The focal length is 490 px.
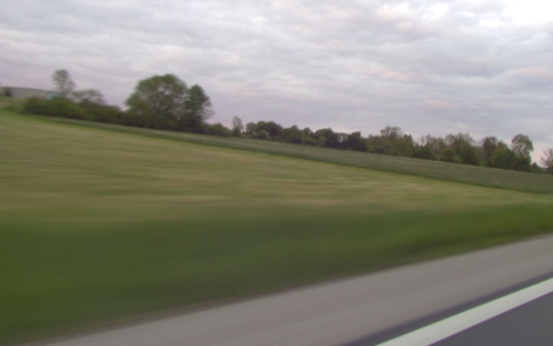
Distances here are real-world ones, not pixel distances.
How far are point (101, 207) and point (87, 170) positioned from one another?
906 cm

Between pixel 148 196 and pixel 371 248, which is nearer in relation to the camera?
pixel 371 248

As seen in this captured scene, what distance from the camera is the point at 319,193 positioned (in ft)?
73.7

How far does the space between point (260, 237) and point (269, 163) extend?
30.1 metres

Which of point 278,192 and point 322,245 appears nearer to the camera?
point 322,245

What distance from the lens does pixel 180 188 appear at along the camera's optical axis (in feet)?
59.2

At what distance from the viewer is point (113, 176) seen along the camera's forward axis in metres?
19.3

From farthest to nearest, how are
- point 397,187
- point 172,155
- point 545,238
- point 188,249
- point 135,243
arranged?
point 172,155 → point 397,187 → point 545,238 → point 135,243 → point 188,249

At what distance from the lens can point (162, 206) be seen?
13787 millimetres

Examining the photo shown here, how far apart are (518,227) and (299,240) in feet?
23.9

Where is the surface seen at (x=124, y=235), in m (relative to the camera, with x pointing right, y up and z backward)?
(-2.61, -1.03, -8.35)

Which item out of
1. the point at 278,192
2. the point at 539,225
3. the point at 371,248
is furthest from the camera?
the point at 278,192

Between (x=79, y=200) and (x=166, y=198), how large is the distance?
3.01 meters

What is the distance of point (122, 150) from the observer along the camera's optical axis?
36935 mm

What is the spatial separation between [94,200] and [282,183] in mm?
13496

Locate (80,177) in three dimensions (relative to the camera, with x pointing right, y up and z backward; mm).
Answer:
(-7226, -162, -17797)

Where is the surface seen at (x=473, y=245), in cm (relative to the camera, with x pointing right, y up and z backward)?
(421, -149, -1051)

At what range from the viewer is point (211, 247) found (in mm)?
7696

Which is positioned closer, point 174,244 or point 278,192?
point 174,244

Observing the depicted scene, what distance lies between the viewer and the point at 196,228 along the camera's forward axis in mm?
8705

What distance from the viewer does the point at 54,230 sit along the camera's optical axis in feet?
25.4

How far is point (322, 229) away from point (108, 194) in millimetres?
7816

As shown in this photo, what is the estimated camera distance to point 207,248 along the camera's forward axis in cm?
760
